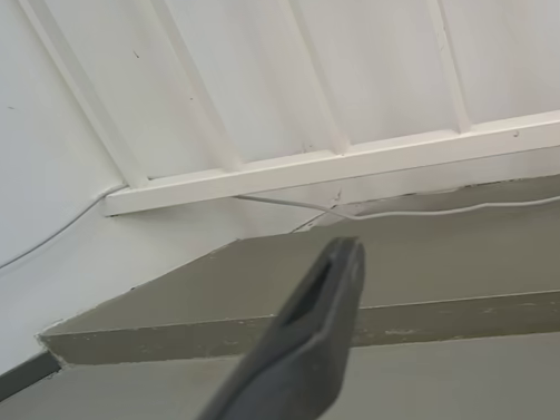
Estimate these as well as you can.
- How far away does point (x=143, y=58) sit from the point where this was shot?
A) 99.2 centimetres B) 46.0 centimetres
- A) 99.2 centimetres
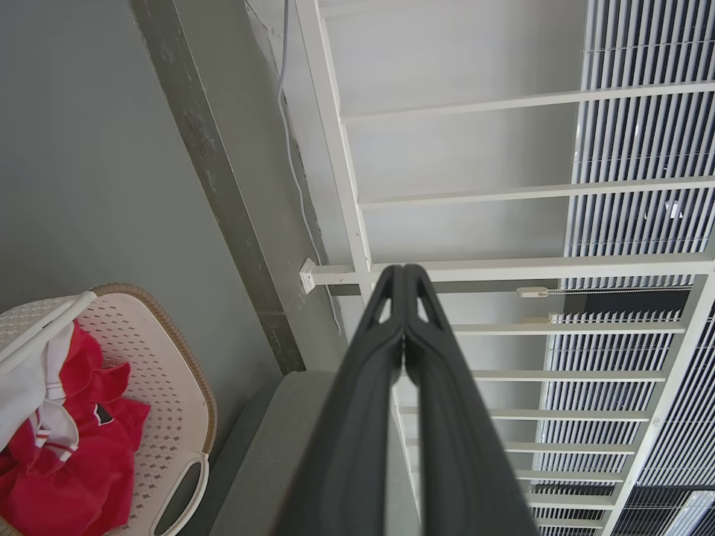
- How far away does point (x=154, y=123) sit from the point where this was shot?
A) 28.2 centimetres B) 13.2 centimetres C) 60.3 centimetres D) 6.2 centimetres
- C) 60.3 centimetres
